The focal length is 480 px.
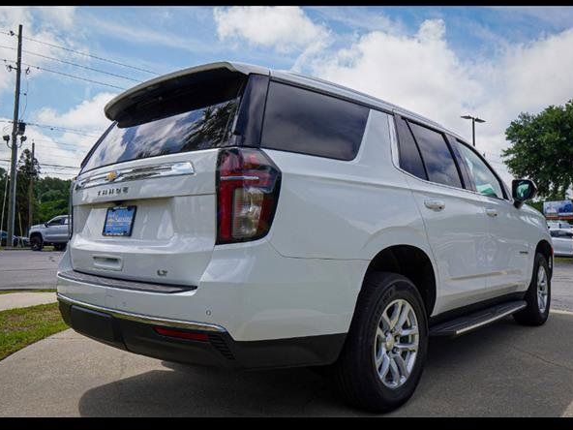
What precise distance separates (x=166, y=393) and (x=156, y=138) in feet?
5.39

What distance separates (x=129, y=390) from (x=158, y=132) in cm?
173

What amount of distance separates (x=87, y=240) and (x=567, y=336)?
4546 mm

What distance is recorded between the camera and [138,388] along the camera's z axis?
3248 millimetres

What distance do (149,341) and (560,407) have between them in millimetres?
2443

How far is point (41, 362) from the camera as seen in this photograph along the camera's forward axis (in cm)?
384

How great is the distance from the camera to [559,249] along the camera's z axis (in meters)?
21.9

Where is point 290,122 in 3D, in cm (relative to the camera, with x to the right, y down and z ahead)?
(2, -50, 259)

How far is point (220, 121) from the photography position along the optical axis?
8.23ft

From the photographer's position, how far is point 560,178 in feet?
60.3

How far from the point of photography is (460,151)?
432 cm

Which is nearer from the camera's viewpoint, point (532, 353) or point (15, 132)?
point (532, 353)

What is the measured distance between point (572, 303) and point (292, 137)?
660 cm

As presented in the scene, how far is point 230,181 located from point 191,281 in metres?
0.52

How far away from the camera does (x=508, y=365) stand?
3739 mm

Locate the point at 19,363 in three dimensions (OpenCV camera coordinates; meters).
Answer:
(-2.10, 1.17, 3.79)

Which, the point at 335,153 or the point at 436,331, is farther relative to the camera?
the point at 436,331

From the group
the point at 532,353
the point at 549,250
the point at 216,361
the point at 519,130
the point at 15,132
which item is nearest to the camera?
the point at 216,361

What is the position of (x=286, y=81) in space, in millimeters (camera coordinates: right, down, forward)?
(3, -749, 2691)

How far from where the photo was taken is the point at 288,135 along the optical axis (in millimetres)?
2542

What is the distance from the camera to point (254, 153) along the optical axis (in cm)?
234

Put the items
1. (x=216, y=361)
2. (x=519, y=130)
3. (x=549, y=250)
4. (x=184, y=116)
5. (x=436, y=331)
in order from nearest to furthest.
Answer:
(x=216, y=361) → (x=184, y=116) → (x=436, y=331) → (x=549, y=250) → (x=519, y=130)

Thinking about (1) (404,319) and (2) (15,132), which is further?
(2) (15,132)
